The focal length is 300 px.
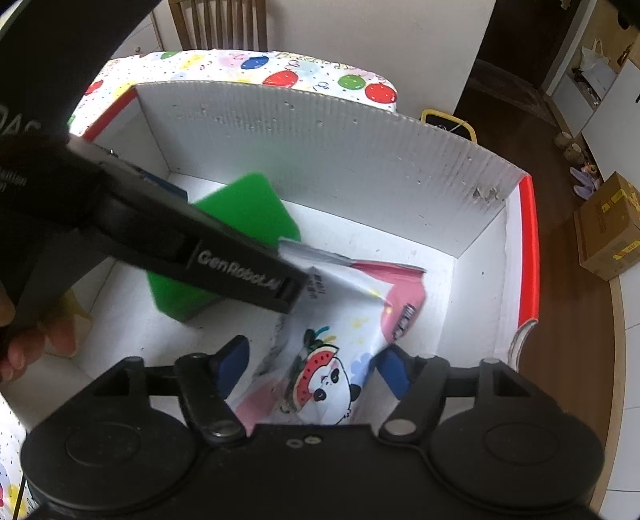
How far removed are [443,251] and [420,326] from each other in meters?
0.06

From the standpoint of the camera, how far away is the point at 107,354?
0.614ft

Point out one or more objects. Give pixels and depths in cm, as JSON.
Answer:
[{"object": "white corrugated box", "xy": [320, 132], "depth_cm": 16.6}, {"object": "crumpled white-and-pink snack bag", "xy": [344, 340], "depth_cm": 12.1}]

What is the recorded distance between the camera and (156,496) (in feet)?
0.11

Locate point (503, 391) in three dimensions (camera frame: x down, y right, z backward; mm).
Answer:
(37, 59, -74)

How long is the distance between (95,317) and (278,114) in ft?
0.69

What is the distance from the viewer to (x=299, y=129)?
6.65 inches

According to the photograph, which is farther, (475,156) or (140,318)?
(140,318)

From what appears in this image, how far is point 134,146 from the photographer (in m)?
0.19

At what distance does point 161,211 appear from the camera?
0.07 metres

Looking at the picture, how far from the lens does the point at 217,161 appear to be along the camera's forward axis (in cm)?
22.0

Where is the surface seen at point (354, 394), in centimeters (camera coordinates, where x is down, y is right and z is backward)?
(4.8, 1.6, -11.1)

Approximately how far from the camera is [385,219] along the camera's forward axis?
0.707 feet

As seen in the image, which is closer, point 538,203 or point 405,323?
point 405,323

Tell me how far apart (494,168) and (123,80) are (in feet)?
1.78

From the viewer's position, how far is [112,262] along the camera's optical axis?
212 mm

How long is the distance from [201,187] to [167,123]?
6.9 centimetres

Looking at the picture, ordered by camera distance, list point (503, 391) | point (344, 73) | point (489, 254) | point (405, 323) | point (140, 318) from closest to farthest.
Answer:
point (503, 391)
point (405, 323)
point (489, 254)
point (140, 318)
point (344, 73)
